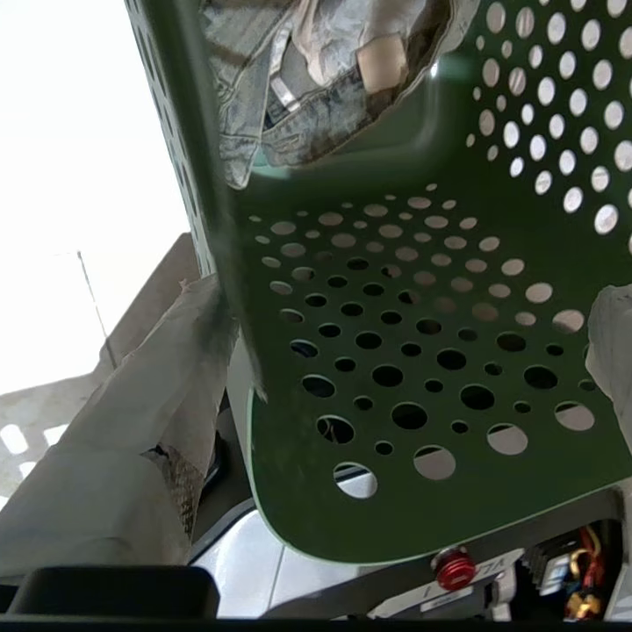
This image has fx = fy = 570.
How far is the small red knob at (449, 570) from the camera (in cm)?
36.6
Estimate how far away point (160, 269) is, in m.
0.50
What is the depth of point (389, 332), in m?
0.27
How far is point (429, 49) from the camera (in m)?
0.37
